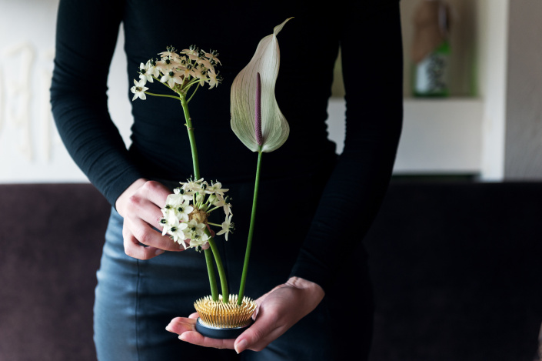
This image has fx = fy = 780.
The actual length of the green stem near (211, 241) is close to 10 inches.
The object referred to as the ikebana arrangement is roughly 13 inches long.
Measured end to end, the leaf stem near (251, 233) is approximately 7 inches.
